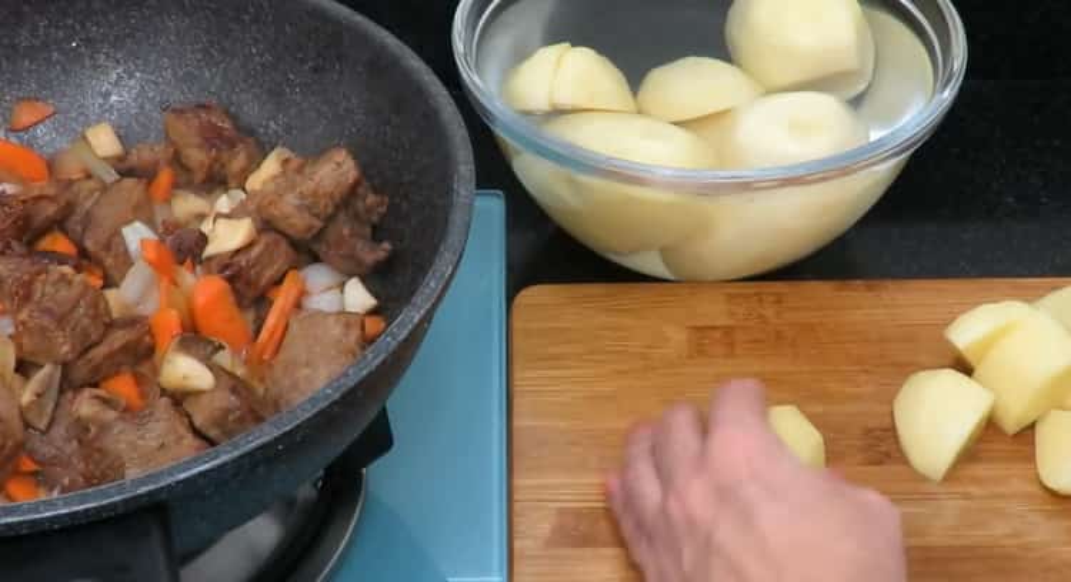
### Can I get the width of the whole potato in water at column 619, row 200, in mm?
57 mm.

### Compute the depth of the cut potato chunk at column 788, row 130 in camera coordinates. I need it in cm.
74.2 cm.

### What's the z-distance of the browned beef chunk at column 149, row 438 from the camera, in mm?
624 mm.

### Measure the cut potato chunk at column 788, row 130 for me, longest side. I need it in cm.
6.0 cm.

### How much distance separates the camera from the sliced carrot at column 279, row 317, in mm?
700 mm.

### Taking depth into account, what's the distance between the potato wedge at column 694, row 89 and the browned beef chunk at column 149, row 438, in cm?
28.3 cm.

